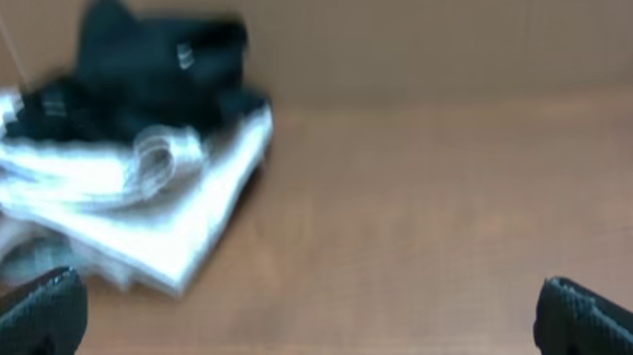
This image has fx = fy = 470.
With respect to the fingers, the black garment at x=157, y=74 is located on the left.
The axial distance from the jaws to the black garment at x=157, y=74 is 30.6 cm.
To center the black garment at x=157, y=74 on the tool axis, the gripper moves 13.3 cm to the left and 6.2 cm down.
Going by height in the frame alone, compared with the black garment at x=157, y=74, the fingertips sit lower.
